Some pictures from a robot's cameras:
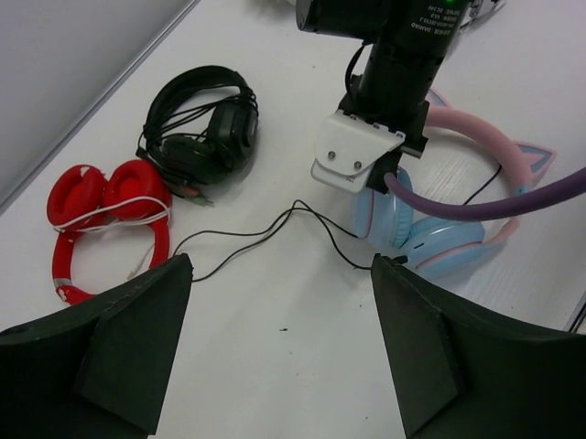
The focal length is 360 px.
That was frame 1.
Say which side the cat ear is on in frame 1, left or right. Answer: Right
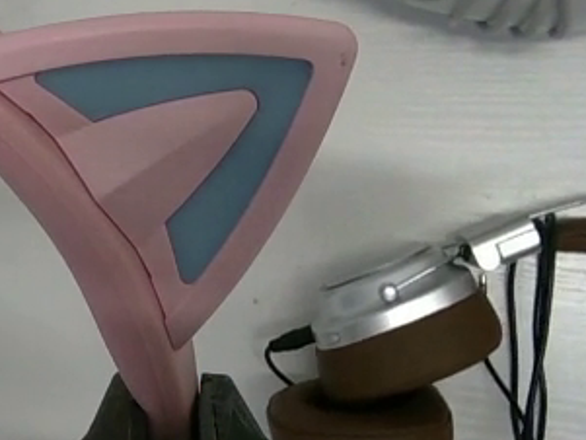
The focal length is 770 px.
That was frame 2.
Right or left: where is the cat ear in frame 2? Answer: Left
